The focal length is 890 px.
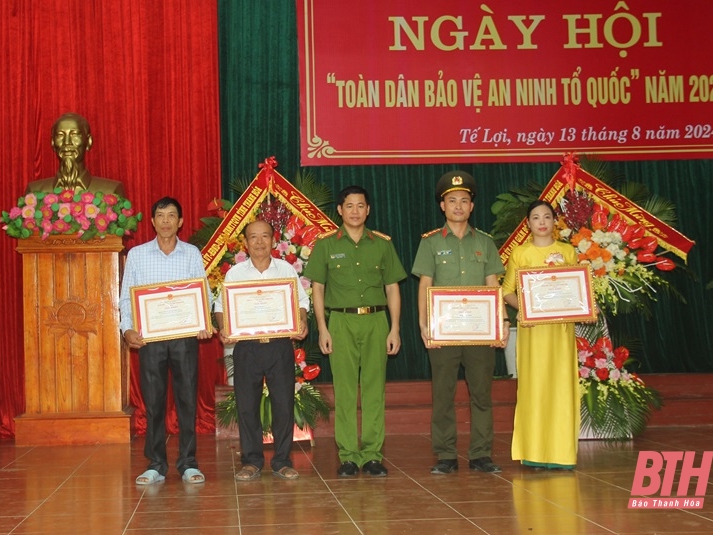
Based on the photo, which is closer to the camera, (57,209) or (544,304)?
(544,304)

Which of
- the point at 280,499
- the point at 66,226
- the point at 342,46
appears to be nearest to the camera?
the point at 280,499

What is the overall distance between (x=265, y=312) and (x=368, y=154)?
2.92 metres

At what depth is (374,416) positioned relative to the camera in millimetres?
4580

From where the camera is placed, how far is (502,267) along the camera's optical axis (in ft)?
15.5

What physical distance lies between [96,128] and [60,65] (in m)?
0.55

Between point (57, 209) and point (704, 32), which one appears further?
point (704, 32)

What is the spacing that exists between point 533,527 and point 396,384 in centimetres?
331

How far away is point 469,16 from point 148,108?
265cm

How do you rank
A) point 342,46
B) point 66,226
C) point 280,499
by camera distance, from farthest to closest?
point 342,46 > point 66,226 > point 280,499

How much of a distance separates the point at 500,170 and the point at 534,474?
352 cm

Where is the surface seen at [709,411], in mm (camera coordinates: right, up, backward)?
(2528, -1032, -6443)

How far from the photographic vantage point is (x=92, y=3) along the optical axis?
6821 millimetres

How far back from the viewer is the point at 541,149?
7179 mm

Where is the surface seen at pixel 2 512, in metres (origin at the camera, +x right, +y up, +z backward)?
(-1.53, -1.06, -3.84)

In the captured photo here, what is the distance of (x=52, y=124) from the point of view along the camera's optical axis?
263 inches

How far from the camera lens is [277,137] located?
720cm

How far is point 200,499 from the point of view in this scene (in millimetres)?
4020

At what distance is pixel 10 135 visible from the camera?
6.72 metres

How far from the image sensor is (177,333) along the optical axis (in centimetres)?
440

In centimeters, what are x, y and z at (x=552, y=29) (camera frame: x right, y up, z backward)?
(158, 191, -721)

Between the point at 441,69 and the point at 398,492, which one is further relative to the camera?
the point at 441,69

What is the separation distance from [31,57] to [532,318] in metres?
4.39
